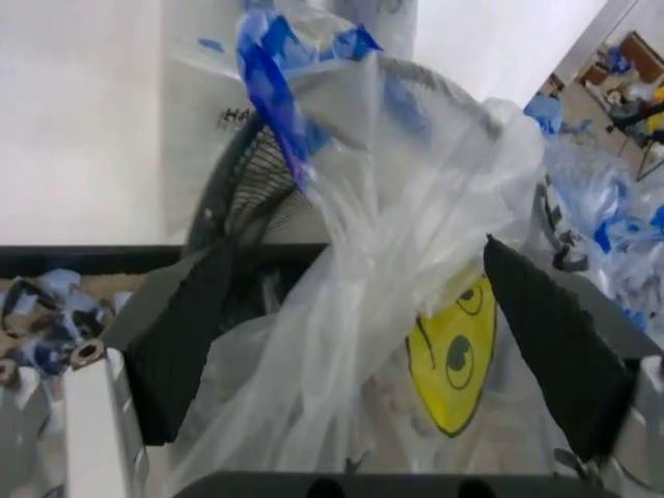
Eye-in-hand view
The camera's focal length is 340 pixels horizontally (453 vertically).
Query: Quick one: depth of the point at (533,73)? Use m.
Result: 0.591 metres
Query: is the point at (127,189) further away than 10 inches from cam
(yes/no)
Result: yes
